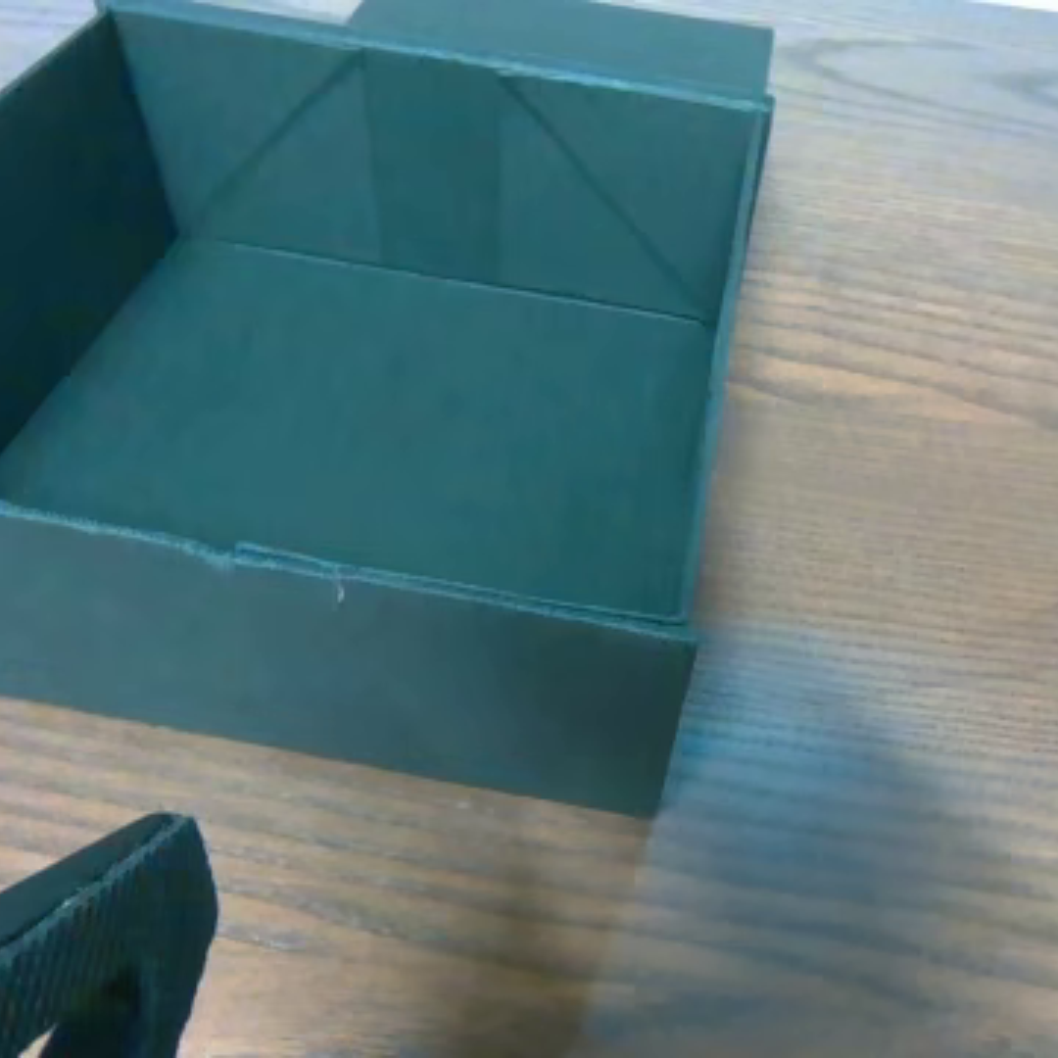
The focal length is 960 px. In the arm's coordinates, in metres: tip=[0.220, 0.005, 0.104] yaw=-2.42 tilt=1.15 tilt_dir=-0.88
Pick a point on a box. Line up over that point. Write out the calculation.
Box: pixel (207, 415)
Spot straight below the gripper: below the image
Offset right in the image ≈ -0.119 m
Offset up in the image ≈ 0.169 m
Image right, in the arm's axes = (cos(yaw), sin(yaw)) = (cos(-2.42), sin(-2.42)) = (-0.751, -0.661)
Image up, in the arm's axes = (-sin(yaw), cos(yaw)) = (0.661, -0.751)
Move = offset right × image right + offset up × image up = -0.119 × (-0.751, -0.661) + 0.169 × (0.661, -0.751) = (0.201, -0.048) m
New position = tip + move = (0.220, 0.005) + (0.201, -0.048) = (0.421, -0.043) m
Length of the move = √(0.201² + (-0.048)²) = 0.207 m
Lined up before the move (within 0.02 m)? 0.207 ≥ 0.02, so no
